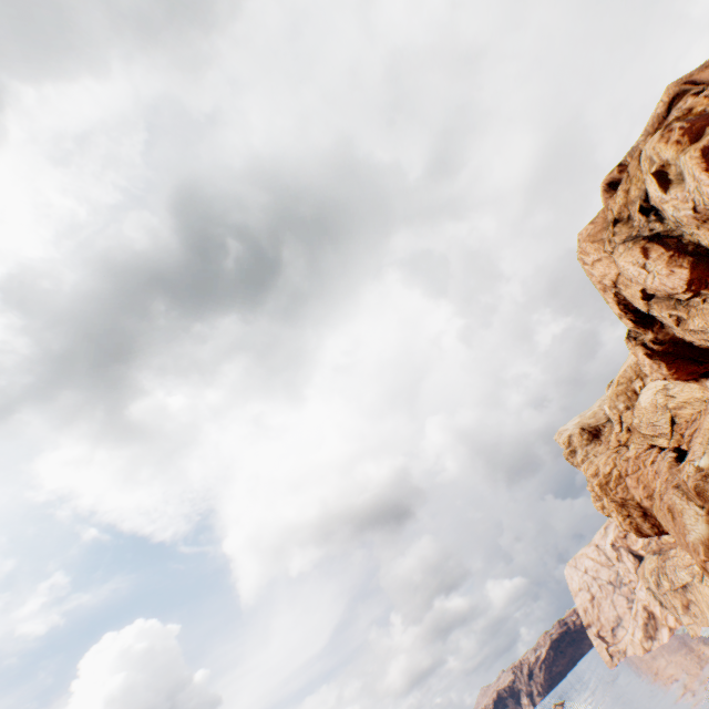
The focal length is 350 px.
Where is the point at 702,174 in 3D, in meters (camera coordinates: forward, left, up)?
(13.71, -13.48, 6.96)

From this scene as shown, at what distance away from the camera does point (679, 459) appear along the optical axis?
25.3m

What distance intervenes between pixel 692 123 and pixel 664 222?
13.8ft

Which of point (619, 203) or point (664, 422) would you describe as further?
point (664, 422)

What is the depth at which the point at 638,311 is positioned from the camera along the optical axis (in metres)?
20.9

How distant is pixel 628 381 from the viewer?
62312 millimetres

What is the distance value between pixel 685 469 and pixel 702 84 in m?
21.9

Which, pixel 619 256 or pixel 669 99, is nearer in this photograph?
pixel 619 256

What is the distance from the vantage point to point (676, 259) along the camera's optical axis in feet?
48.7

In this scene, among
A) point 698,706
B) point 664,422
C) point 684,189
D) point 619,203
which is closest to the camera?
point 684,189

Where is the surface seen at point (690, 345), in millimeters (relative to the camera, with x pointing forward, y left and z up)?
(20000, -18969, 531)

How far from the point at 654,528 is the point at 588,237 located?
58981 mm

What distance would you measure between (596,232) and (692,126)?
19.9 feet

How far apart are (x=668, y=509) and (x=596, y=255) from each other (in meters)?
19.0

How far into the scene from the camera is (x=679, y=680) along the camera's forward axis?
7762cm

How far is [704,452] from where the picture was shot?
2088 cm

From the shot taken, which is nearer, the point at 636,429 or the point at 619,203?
the point at 619,203

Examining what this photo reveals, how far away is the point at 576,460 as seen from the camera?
72.3m

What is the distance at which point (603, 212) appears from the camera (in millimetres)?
21531

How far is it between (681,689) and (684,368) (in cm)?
10104

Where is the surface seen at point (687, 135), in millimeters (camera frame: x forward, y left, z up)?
(15250, -14321, 9412)

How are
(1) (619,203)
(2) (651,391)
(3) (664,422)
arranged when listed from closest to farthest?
1. (1) (619,203)
2. (3) (664,422)
3. (2) (651,391)

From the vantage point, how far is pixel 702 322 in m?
15.0
